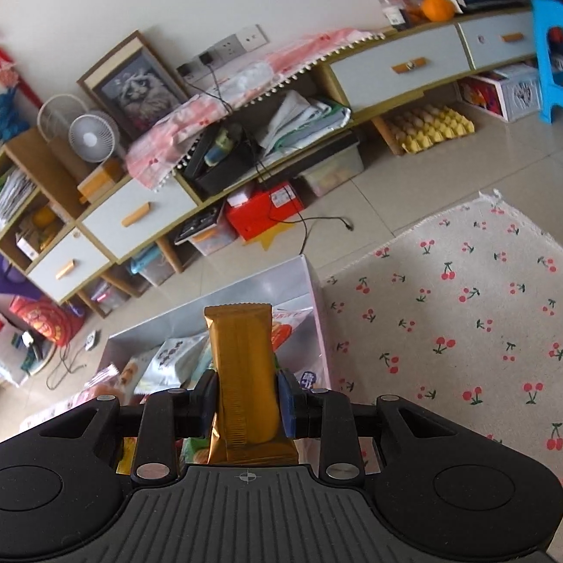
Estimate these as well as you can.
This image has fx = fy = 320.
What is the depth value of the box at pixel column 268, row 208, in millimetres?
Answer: 968 mm
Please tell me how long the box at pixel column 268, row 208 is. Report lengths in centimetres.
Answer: 21.8 cm
